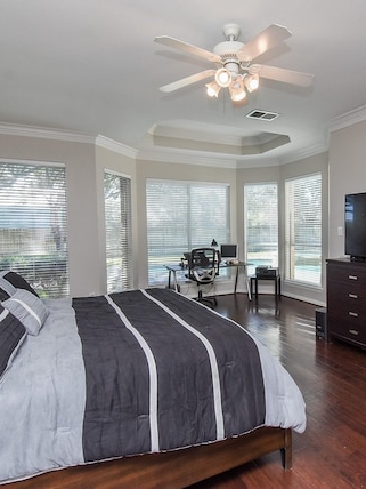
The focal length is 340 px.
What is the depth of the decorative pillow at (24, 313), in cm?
204.3
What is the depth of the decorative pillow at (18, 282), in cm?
275.2
